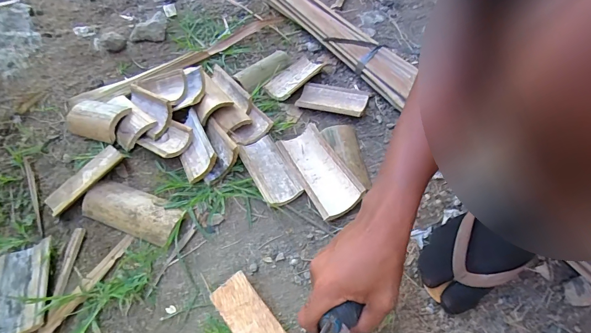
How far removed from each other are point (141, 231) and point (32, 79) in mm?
468

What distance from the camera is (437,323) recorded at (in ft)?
1.477

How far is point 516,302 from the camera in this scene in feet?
1.537

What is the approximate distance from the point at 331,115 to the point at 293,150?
116 millimetres

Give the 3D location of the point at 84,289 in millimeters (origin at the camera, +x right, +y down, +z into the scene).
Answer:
(-295, 172, 481)

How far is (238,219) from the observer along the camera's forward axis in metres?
0.538

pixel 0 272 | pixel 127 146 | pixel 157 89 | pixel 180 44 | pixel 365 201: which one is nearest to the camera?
pixel 365 201

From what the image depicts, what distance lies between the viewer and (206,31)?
2.711ft

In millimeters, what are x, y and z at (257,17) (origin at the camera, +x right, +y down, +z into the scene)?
(-91, -356, 825)

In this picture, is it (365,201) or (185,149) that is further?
(185,149)

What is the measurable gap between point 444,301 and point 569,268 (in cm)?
19.9

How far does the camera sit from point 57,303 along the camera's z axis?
0.447 meters

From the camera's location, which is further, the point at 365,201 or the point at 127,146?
the point at 127,146

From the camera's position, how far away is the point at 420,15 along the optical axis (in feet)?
2.754

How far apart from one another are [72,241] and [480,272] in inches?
22.82

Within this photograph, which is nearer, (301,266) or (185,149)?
(301,266)

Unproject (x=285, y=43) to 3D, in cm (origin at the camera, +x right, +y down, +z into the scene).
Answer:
(-2.4, -28.7, 80.6)

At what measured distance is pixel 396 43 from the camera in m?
0.780

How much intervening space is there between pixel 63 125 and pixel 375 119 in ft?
1.946

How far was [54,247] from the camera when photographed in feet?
1.736

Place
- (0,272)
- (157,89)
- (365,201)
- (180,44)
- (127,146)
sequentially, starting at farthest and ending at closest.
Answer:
(180,44)
(157,89)
(127,146)
(0,272)
(365,201)

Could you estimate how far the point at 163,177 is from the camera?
1.905 ft

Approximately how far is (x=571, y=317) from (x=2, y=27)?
47.37 inches
